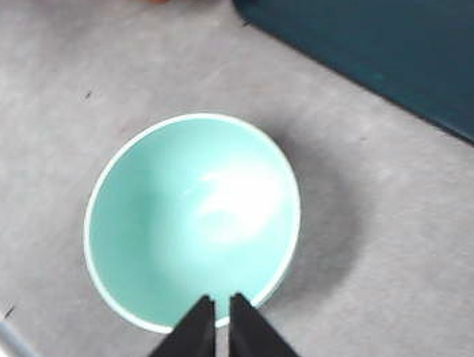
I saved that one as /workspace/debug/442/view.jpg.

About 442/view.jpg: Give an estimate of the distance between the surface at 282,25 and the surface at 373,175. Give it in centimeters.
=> 12.1 cm
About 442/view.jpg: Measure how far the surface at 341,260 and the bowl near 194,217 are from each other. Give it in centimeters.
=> 9.3 cm
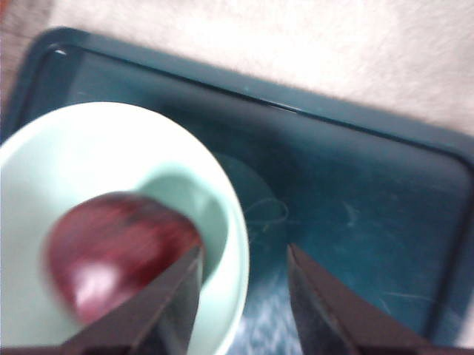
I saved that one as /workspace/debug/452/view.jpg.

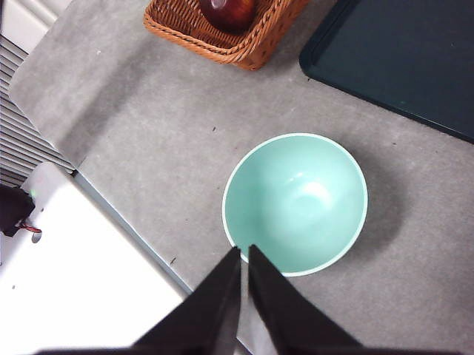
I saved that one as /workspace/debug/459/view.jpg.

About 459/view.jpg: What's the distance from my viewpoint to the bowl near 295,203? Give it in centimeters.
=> 32.2 cm
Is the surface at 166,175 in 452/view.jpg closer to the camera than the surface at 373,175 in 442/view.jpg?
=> Yep
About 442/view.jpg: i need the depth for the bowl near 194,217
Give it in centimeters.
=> 37.8 cm
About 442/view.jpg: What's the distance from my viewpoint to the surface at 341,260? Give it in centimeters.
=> 34.7 cm
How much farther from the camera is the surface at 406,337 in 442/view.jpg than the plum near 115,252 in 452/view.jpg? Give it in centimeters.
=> 20.1 cm
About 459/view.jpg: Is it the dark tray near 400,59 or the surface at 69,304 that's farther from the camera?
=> The surface at 69,304
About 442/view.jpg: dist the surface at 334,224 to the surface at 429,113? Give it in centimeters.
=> 8.4 cm
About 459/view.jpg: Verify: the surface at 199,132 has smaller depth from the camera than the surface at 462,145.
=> Nope
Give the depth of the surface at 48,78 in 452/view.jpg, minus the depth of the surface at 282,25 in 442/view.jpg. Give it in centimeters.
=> -20.2 cm
